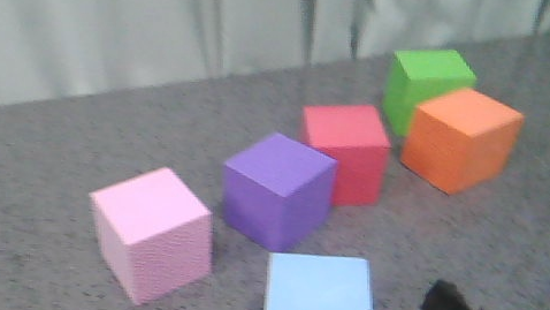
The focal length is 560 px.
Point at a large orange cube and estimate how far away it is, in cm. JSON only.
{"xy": [463, 134], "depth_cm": 44.4}
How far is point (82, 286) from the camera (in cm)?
40.7
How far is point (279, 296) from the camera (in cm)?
32.1
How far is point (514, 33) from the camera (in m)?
0.73
